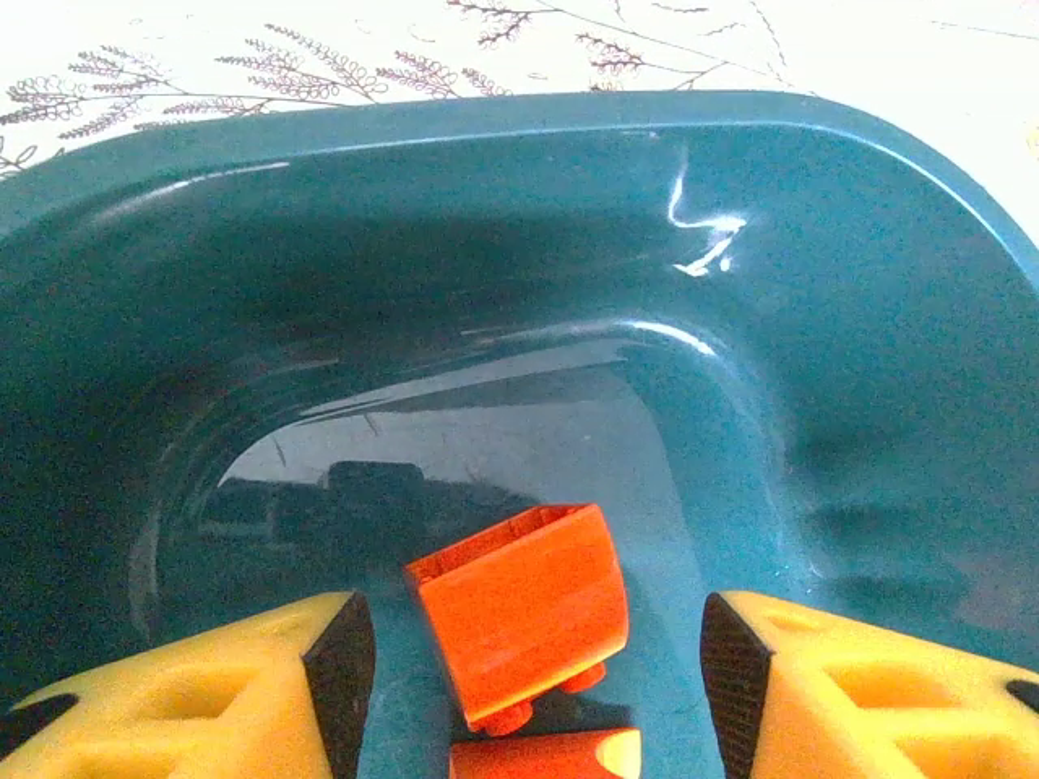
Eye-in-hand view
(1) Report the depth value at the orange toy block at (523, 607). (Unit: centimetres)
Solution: 10.1 centimetres
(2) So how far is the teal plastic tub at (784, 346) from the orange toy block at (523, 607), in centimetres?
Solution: 8.2 centimetres
